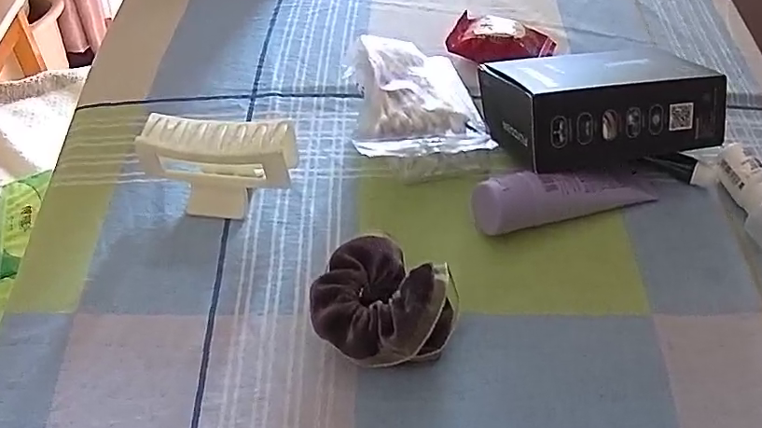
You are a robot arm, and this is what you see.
Is `depth(the red snack packet at (486, 39)) - depth(the dark velvet scrunchie)` positive or negative?
=> positive
Would the centre of the photo get closer to the lilac soft tube if the lilac soft tube were nudged slightly leftward?
=> yes
If the robot visits the lilac soft tube first and then the dark velvet scrunchie, which way does it travel between them, left or right?
=> left
Which side edge of the image is the cream plastic comb-like holder at (221, 161) not close to, left or right?
=> right
Cutting away the image from the bottom up, is the dark velvet scrunchie gone before the red snack packet at (486, 39)?
=> yes
